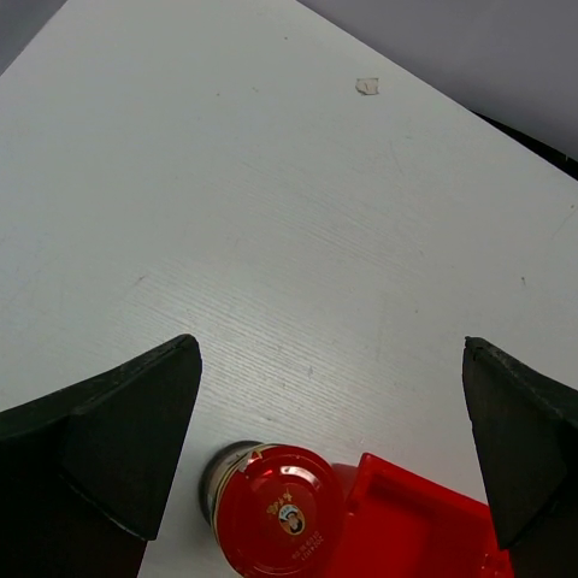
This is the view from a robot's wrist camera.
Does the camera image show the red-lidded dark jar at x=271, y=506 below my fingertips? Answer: yes
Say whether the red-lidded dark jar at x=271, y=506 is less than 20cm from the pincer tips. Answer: yes
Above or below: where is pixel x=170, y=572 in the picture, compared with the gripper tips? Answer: below
